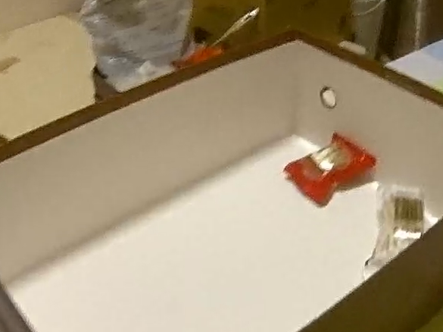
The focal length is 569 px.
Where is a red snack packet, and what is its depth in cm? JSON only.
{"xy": [329, 166], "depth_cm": 51.0}
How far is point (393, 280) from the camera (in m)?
0.299
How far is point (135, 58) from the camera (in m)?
1.221
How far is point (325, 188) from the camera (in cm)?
49.7
